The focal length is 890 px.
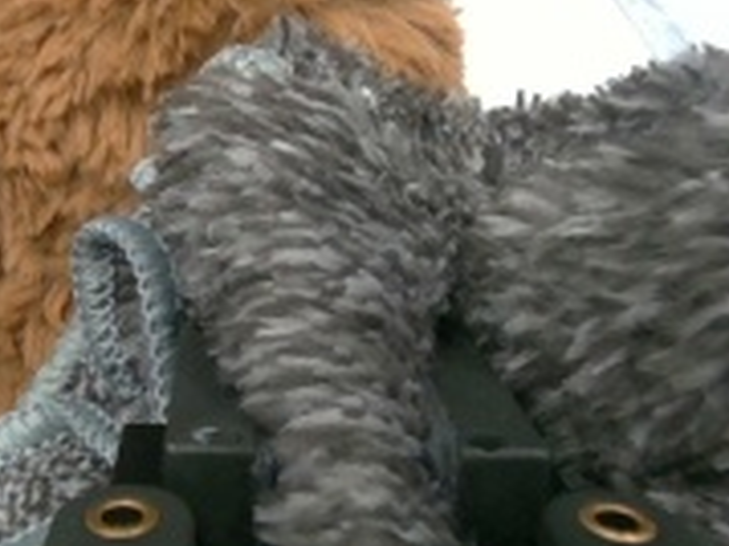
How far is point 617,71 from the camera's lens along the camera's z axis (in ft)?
1.006

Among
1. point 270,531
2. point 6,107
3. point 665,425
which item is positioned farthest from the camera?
point 6,107

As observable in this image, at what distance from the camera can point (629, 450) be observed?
9.5 cm

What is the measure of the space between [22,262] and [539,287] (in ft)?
0.316

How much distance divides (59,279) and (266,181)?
75 millimetres

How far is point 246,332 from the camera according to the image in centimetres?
8.5

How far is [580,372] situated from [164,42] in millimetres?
83

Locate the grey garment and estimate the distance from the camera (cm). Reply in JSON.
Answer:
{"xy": [507, 234], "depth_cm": 10.2}

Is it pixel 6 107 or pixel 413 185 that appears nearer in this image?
pixel 413 185

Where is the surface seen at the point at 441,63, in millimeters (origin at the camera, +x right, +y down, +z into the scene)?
(12, -33, 147)

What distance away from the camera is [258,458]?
0.249 feet

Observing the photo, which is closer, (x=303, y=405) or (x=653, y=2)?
(x=303, y=405)

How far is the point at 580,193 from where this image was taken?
0.100m

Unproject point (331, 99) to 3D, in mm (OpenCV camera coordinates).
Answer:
(-4, -20, 104)

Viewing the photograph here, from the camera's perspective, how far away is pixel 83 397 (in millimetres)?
106

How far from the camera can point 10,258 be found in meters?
0.152

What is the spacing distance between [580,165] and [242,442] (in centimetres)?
5.1

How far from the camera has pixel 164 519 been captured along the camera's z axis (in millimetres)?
68
